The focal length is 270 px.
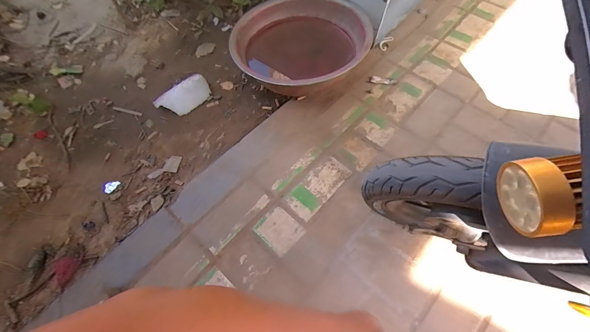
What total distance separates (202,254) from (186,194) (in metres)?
0.168

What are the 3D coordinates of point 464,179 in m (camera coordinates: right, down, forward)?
(0.206, 0.016, 0.332)

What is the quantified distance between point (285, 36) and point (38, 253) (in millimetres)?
912

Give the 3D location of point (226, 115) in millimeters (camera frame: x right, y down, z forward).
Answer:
(-209, -155, 838)

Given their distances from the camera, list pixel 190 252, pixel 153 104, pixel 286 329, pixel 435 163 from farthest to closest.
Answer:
pixel 153 104 > pixel 190 252 > pixel 435 163 > pixel 286 329

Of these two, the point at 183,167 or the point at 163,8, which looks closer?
the point at 183,167

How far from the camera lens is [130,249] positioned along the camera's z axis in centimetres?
64.6

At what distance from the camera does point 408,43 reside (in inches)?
36.39

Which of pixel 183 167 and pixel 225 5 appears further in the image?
pixel 225 5

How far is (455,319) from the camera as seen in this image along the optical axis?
1.822 feet

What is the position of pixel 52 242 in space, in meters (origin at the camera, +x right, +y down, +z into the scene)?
(-0.612, 0.193, 0.693)

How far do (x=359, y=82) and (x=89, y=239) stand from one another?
2.792 ft

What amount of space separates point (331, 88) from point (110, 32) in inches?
35.67

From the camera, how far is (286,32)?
2.956 ft

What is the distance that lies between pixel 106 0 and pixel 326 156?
1216 mm

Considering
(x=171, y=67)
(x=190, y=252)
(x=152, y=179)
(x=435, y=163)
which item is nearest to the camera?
(x=435, y=163)

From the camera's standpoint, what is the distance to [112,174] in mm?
767

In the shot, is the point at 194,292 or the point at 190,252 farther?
the point at 190,252

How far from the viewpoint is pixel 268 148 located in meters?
0.749

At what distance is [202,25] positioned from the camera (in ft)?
3.277

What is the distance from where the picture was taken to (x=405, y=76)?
0.853 metres

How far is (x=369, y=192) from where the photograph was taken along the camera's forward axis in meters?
0.470

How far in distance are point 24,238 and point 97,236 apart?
172 millimetres
